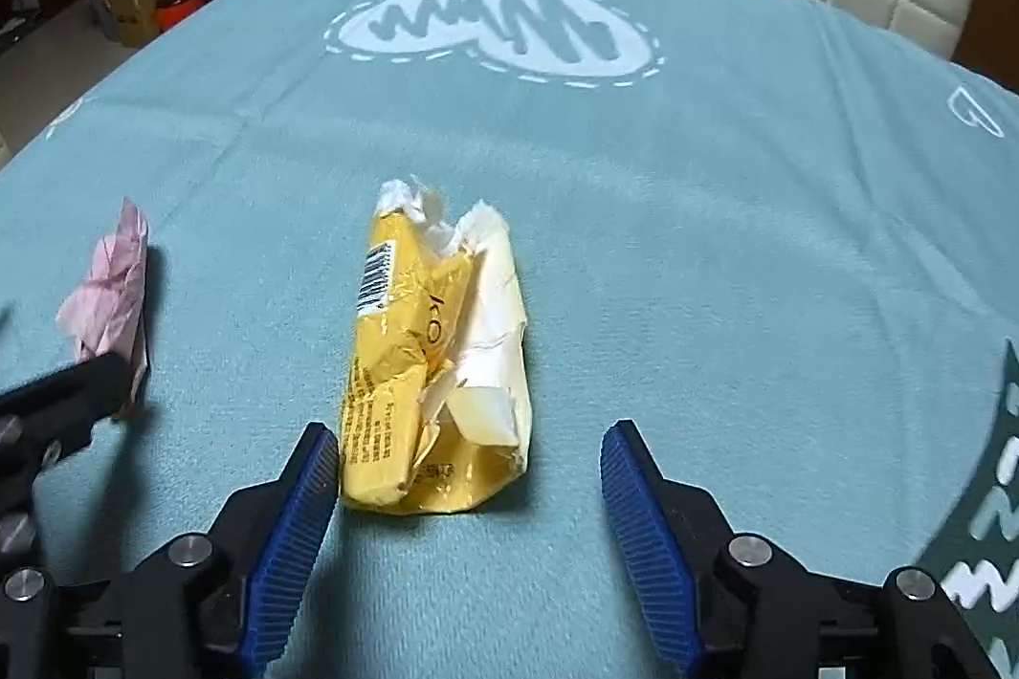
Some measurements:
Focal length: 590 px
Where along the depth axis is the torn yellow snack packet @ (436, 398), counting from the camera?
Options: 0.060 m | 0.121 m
0.121 m
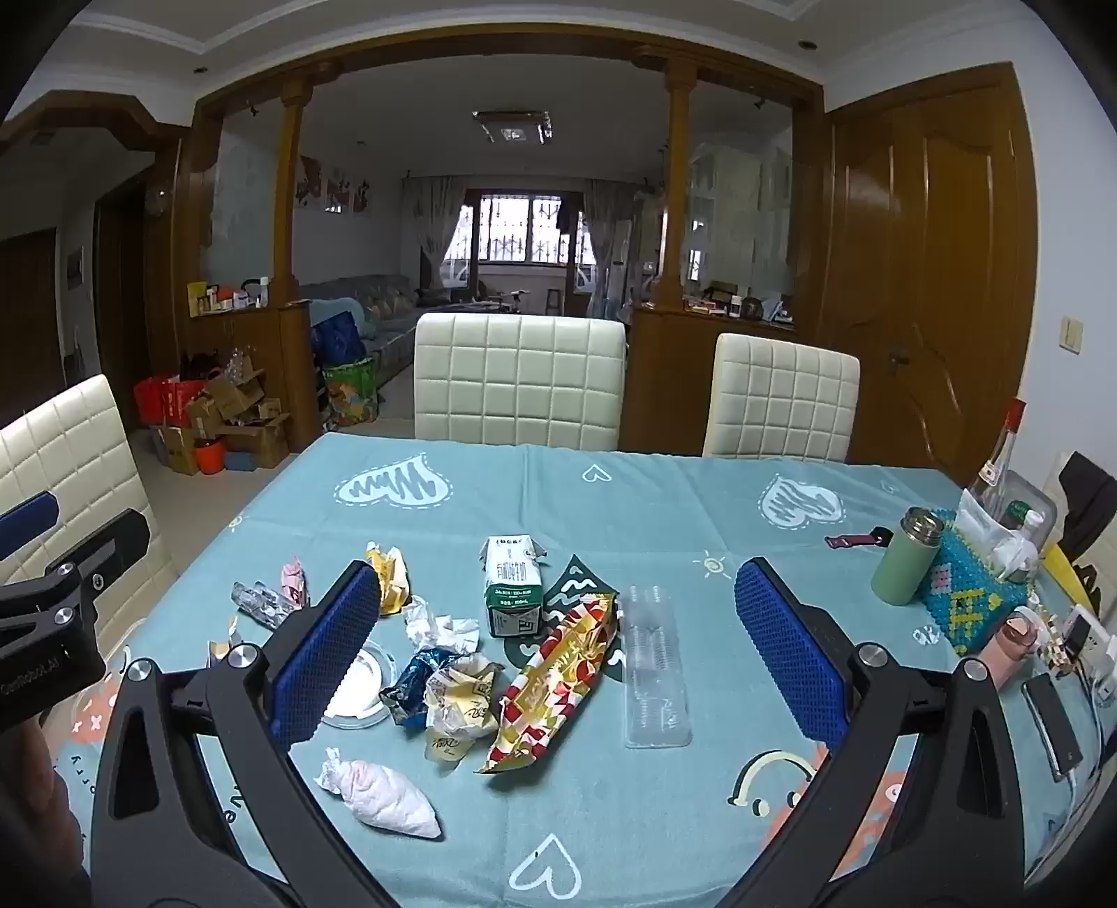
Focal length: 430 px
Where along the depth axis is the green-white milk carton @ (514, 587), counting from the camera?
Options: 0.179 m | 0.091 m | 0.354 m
0.354 m
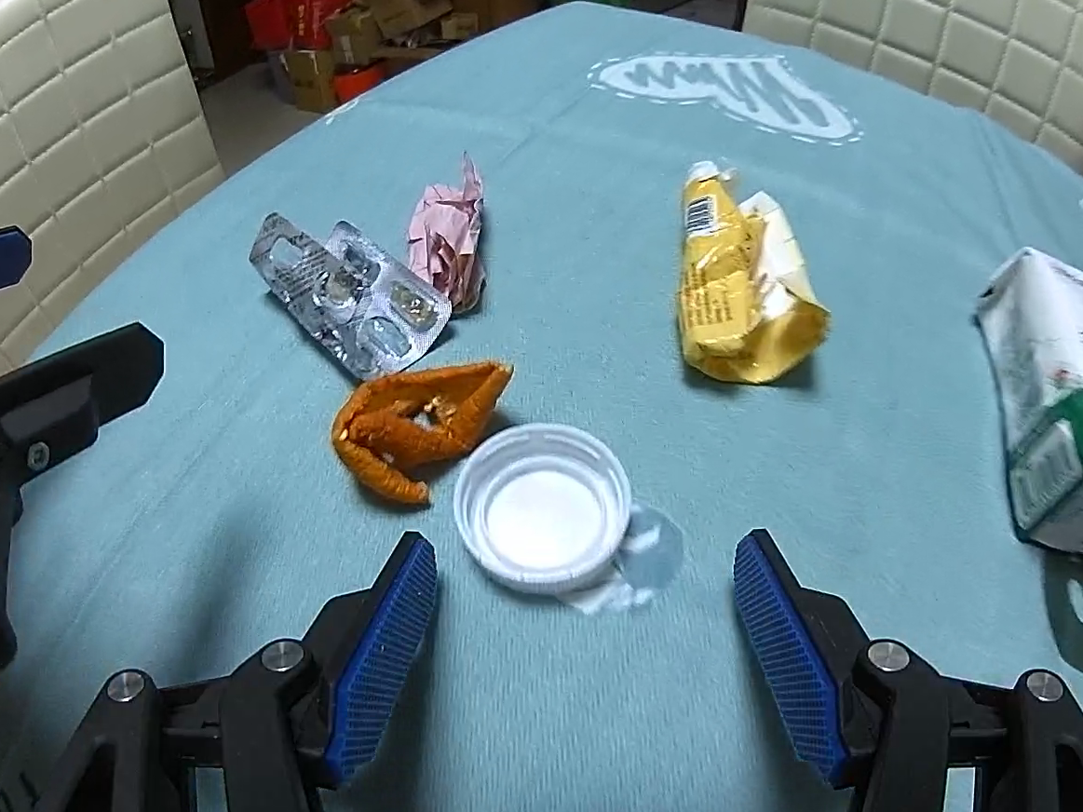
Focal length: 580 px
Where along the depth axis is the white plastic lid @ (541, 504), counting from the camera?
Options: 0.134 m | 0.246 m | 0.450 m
0.134 m
